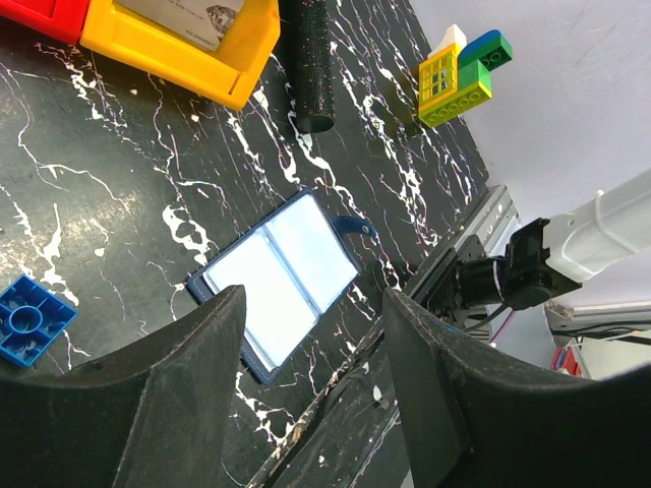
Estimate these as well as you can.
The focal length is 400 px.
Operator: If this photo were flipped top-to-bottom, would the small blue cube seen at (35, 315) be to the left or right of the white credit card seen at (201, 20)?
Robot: left
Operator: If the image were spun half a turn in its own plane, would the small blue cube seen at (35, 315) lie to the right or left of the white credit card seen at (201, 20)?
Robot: right
